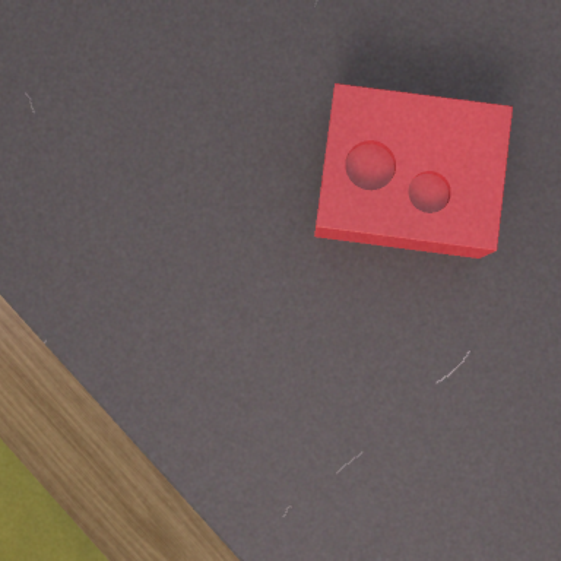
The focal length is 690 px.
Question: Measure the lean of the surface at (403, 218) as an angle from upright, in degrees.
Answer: 90

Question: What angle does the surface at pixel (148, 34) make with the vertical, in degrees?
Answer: 90

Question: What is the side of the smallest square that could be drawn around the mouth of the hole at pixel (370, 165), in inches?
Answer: 1

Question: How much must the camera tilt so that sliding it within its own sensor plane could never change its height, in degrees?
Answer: 5

